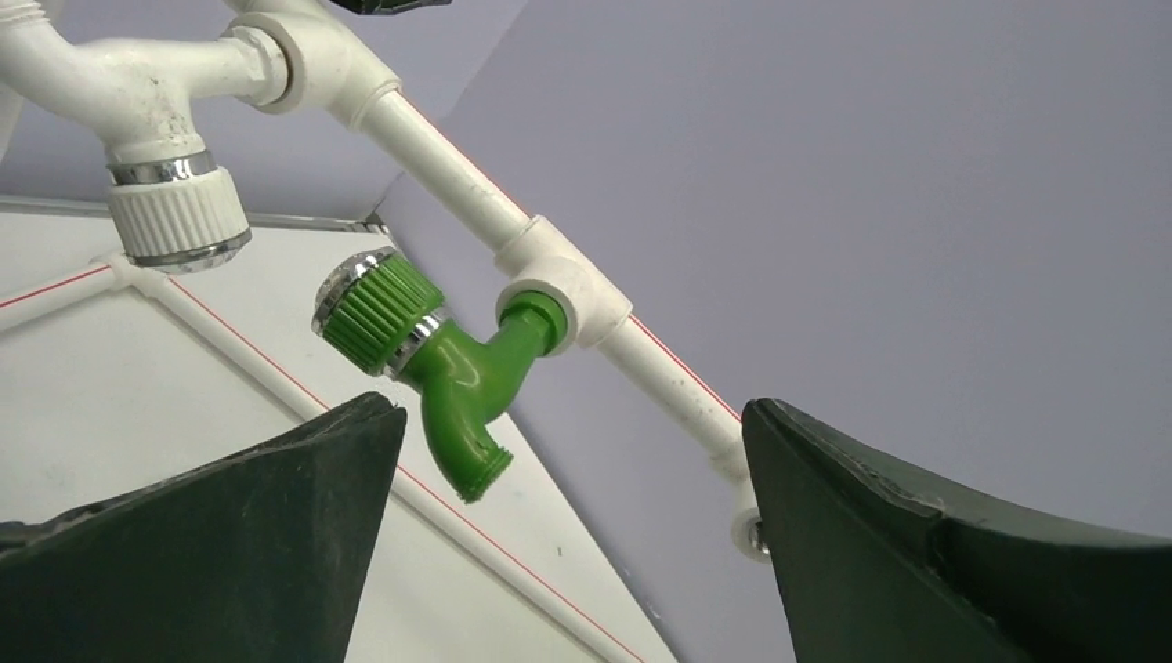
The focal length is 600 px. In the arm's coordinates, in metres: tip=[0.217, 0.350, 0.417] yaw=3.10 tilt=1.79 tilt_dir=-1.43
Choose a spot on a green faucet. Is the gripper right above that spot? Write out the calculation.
Green faucet: pixel (380, 316)
Spot straight below the gripper: below the picture
Offset right in the picture ≈ -0.044 m
Offset up in the picture ≈ 0.045 m
Picture right, in the arm's axes = (cos(yaw), sin(yaw)) = (cos(3.10), sin(3.10)) = (-0.999, 0.042)
Picture up, in the arm's axes = (-sin(yaw), cos(yaw)) = (-0.042, -0.999)
Move = offset right · picture right + offset up · picture up = -0.044 · (-0.999, 0.042) + 0.045 · (-0.042, -0.999) = (0.042, -0.047) m
Goal = tip + move = (0.217, 0.350) + (0.042, -0.047) = (0.259, 0.303) m
Distance to move = √(0.042² + (-0.047)²) = 0.063 m
Lined up (within 0.02 m)? 0.063 ≥ 0.02, so no
